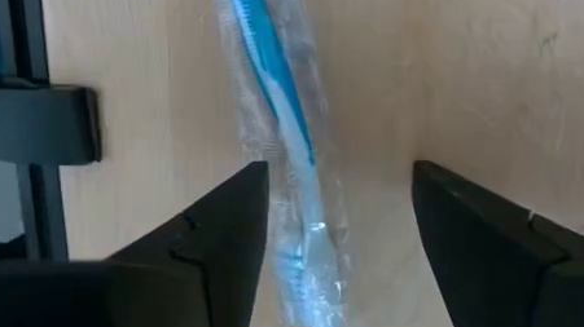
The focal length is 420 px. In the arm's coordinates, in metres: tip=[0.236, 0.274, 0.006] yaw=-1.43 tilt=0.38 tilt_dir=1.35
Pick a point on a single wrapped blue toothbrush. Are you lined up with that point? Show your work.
Single wrapped blue toothbrush: pixel (266, 91)
Going straight down, the gripper lands at: (346, 167)
Error right in the picture ≈ -0.022 m
Error up in the picture ≈ 0.020 m
Picture right, in the arm's axes = (cos(yaw), sin(yaw)) = (cos(-1.43), sin(-1.43)) = (0.140, -0.990)
Picture up, in the arm's axes = (-sin(yaw), cos(yaw)) = (0.990, 0.140)
Move = error right × picture right + error up × picture up = -0.022 × (0.140, -0.990) + 0.020 × (0.990, 0.140) = (0.017, 0.025) m
Target = tip + move = (0.236, 0.274) + (0.017, 0.025) = (0.253, 0.299) m
Length of the move = √(0.017² + 0.025²) = 0.030 m
Lined up (within 0.02 m)? 0.030 ≥ 0.02, so no
